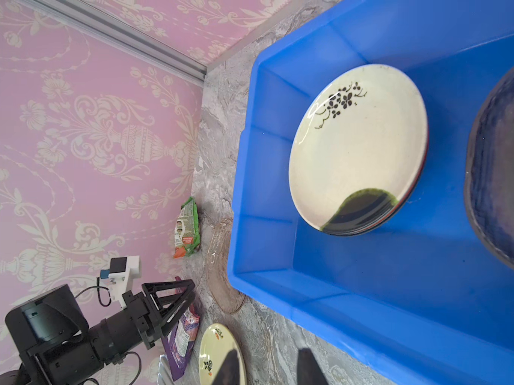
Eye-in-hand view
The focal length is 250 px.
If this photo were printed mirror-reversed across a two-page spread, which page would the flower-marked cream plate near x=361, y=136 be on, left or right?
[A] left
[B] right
A
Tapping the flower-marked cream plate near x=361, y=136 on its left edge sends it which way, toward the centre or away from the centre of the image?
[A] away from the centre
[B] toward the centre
A
